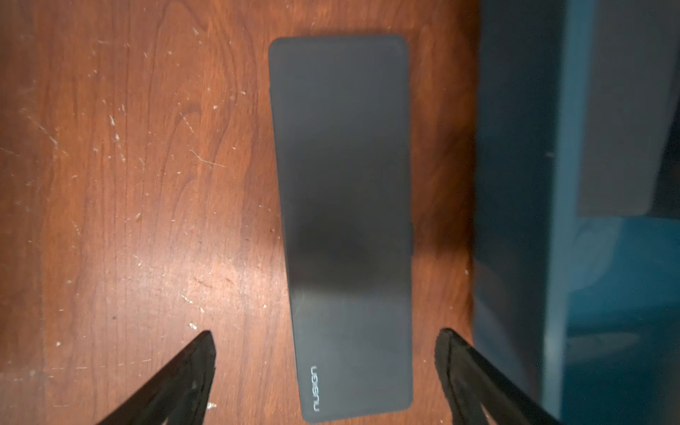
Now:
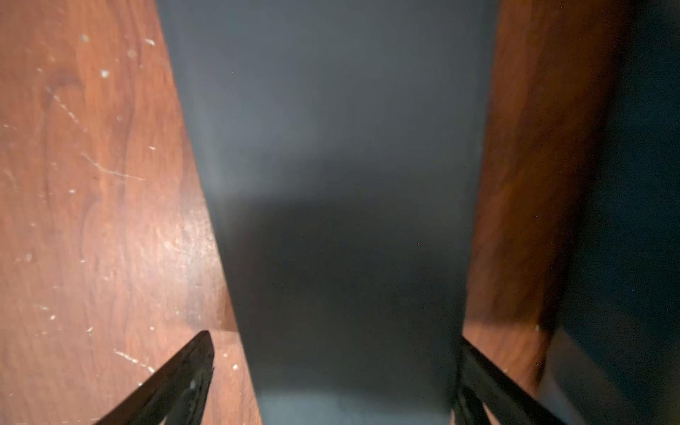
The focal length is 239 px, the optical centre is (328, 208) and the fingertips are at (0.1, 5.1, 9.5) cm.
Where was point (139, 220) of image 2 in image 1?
[217, 192]
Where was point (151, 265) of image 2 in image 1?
[218, 224]
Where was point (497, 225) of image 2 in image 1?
[431, 199]
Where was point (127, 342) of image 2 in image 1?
[189, 286]
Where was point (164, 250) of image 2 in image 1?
[229, 213]
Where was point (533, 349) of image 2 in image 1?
[466, 288]
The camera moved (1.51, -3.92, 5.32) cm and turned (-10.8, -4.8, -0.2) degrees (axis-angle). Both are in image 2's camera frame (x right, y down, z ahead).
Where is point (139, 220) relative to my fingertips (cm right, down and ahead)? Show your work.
Match in image 1: (217, 192)
Lens distortion: small
With the camera's turn undone = (217, 192) rotated by (10.8, 4.8, 0.2) degrees = (238, 147)
Parallax in x = 238 - 139 = 99 px
Pixels from centre = 238 - 328 = -90 px
Depth = (focal length * move right - pixels from centre * move ahead) / parallax = (239 * 1.51 - (-90) * 5.32) / 99 = (360.89 - (-478.8)) / 99 = 839.69 / 99 = 8.5 cm
Right of the camera = (x - centre x) * depth / focal length = (139 - 328) * 8.5 / 239 = -6.7 cm
Down from the camera = (y - centre y) * depth / focal length = (220 - 208) * 8.5 / 239 = 0.4 cm
Offset = (right, down, depth) - fingertips = (-6.7, 0.4, 8.5) - (0.1, 5.1, 9.5) = (-6.8, -4.7, -1.0) cm
Is that point where the fingertips would close? no
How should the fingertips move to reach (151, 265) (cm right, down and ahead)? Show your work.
Match in image 1: (218, 224)
Lens distortion: small
With the camera's turn undone = (218, 224) rotated by (10.8, 4.8, 0.2) degrees = (241, 179)
Parallax in x = 241 - 151 = 90 px
Pixels from centre = 241 - 328 = -87 px
Depth = (focal length * move right - pixels from centre * move ahead) / parallax = (239 * 1.51 - (-87) * 5.32) / 90 = (360.89 - (-462.84)) / 90 = 823.73 / 90 = 9.2 cm
Right of the camera: about -6.8 cm
Down from the camera: about 2.0 cm
Offset = (right, down, depth) - fingertips = (-6.8, 2.0, 9.2) - (0.1, 5.1, 9.5) = (-6.9, -3.1, -0.3) cm
Is that point where the fingertips would close? no
